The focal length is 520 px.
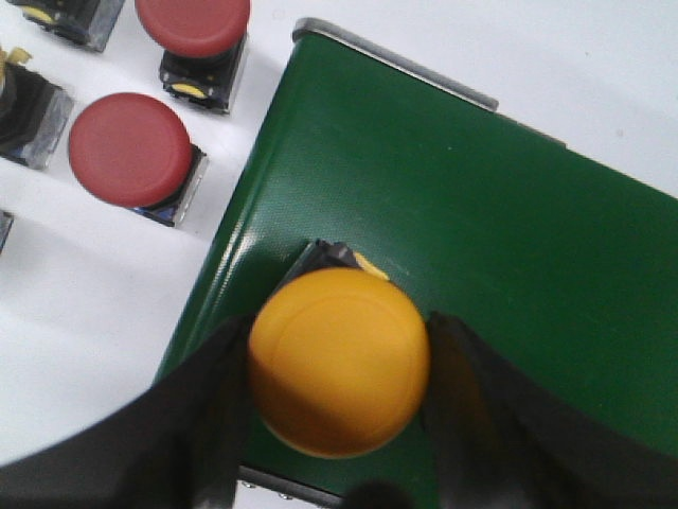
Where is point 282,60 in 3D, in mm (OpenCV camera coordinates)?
(-28, -83, 255)

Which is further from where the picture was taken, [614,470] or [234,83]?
[234,83]

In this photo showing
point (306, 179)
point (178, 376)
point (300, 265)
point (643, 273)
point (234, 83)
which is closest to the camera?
point (178, 376)

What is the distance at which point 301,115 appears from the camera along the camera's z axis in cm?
18.5

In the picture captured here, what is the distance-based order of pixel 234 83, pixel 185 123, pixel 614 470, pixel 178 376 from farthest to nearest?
pixel 185 123
pixel 234 83
pixel 178 376
pixel 614 470

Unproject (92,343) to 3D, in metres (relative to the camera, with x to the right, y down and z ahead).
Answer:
(-0.110, 0.050, 0.234)

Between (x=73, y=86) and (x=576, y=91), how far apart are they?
0.830 feet

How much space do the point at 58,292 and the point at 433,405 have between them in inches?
7.36

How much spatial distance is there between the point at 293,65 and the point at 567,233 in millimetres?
121

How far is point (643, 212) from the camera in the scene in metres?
0.206

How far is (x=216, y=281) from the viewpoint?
178mm

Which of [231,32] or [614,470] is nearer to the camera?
[614,470]

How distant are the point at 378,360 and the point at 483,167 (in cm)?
11.0

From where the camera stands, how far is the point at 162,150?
171 mm

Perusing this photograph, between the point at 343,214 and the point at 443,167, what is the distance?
0.137ft

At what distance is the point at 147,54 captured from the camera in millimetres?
245

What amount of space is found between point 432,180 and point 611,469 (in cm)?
13.8

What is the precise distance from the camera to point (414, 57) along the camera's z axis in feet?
0.877

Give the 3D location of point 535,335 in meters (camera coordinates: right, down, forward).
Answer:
(0.073, 0.039, 0.196)

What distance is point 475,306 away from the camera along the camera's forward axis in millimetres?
192

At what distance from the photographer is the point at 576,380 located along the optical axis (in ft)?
0.647

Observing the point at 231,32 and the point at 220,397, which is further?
the point at 231,32

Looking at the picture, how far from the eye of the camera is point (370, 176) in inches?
7.42
